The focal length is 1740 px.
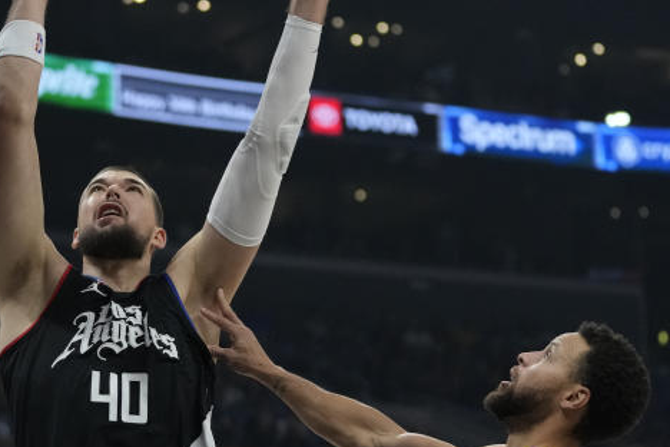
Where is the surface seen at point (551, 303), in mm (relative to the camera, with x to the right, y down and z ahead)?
(4183, 1538, 34170)

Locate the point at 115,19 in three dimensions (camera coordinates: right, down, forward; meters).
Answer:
(-3.86, -3.59, 30.47)

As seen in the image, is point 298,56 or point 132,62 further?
point 132,62

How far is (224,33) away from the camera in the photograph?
32.4 m

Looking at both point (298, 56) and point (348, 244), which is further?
point (348, 244)

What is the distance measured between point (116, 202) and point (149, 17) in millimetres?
27768

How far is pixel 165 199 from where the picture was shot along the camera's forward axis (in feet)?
108

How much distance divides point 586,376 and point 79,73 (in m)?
22.7

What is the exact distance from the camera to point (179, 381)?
4015 mm

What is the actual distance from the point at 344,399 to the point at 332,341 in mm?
23449

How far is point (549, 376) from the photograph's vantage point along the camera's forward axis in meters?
4.37

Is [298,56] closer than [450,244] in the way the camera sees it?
Yes

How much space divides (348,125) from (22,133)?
2523 cm

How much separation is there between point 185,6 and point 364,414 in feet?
88.2

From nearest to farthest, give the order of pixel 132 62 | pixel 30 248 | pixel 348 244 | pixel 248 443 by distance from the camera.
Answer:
pixel 30 248, pixel 248 443, pixel 132 62, pixel 348 244

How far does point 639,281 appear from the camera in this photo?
3516cm

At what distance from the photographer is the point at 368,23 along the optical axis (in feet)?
105

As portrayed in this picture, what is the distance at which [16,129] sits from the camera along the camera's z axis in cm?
395

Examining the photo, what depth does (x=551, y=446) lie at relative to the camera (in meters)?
4.40

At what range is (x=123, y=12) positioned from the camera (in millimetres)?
31045

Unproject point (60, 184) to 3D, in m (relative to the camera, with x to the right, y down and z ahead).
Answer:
(-4.96, -0.71, 31.32)

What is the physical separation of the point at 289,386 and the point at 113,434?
2.36 feet

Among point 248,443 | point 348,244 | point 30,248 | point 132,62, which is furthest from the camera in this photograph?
point 348,244
